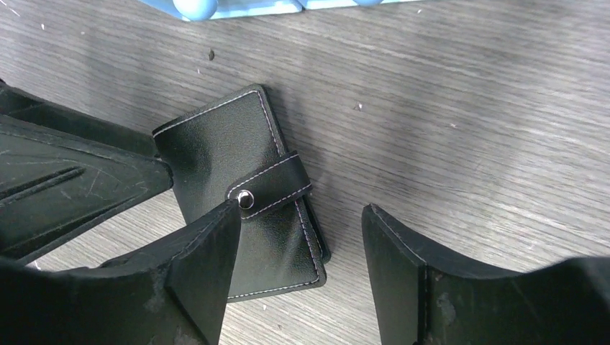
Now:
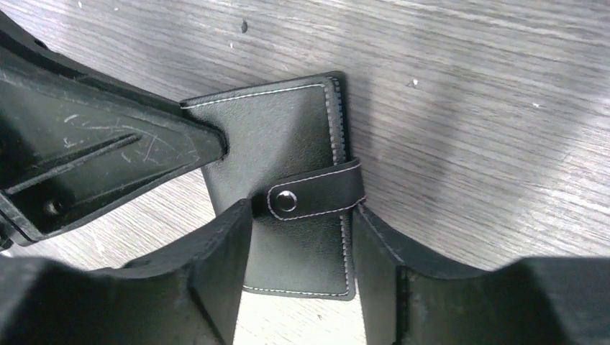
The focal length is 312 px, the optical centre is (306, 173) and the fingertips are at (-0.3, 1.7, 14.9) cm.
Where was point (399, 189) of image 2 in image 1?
[349, 198]
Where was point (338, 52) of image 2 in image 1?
[295, 80]
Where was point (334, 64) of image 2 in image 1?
[291, 89]
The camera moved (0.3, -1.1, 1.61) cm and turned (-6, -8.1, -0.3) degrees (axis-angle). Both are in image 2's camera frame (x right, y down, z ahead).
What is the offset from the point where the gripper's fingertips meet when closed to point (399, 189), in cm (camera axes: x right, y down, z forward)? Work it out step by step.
Match in image 1: (349, 198)
Lens distortion: small
Without the rotation = (349, 198) rotated by (6, 8.1, 0.3) degrees = (395, 166)
Parallax in y = 166 - 189 = -23 px
Pixels from centre = 166 - 173 = -7 px
Depth = (focal length * move down - pixels from centre * move ahead) / parallax = (312 * (-1.1) - (-7) * 1.61) / (-23) = (-343.2 - (-11.27)) / (-23) = -331.93 / (-23) = 14.4 cm
Right of the camera = (x - centre x) * depth / focal length = (399 - 306) * 14.4 / 312 = 4.3 cm
Down from the camera = (y - centre y) * depth / focal length = (189 - 173) * 14.4 / 312 = 0.7 cm
Offset = (right, down, depth) - fingertips = (4.3, 0.7, 14.4) - (-0.3, 1.7, 14.9) = (4.6, -1.0, -0.5) cm
Between the fingers? maybe
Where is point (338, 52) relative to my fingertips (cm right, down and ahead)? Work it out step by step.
Match in image 1: (295, 80)
Lens distortion: small
Without the rotation = (295, 80) rotated by (6, 8.1, 0.3) degrees = (340, 43)
Parallax in y = 43 - 52 = -9 px, too small to triangulate
Depth ≈ 14.1 cm
Right of the camera = (x - centre x) * depth / focal length = (338 - 306) * 14.1 / 312 = 1.4 cm
Down from the camera = (y - centre y) * depth / focal length = (52 - 173) * 14.1 / 312 = -5.5 cm
Offset = (right, down, depth) - fingertips = (1.4, -5.5, 14.1) - (-0.3, 1.7, 14.9) = (1.7, -7.2, -0.8) cm
Between the fingers? no
